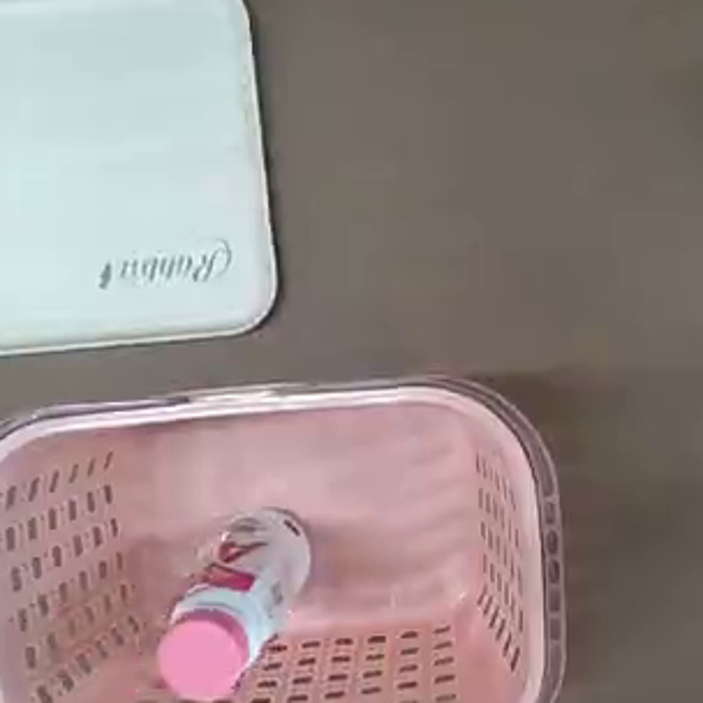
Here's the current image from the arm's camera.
<question>If each had a box made to fit it snugly and you swapped their boxes, which would rattle around loosely, the cap at (206,646) or the pink basket at (417,657)?</question>
<answer>The cap</answer>
<question>To describe the cap at (206,646) compared to the pink basket at (417,657) in real life, which word is accurate, smaller or bigger?</question>
<answer>Smaller</answer>
<question>Suppose the cap at (206,646) and a cup placed at the exact middle of the image trade positions. Which way does the cup travel, right or left?</question>
<answer>Left</answer>
<question>If this photo were printed as a transparency, would the cap at (206,646) appear on the left or right when viewed face-down?</question>
<answer>Right</answer>
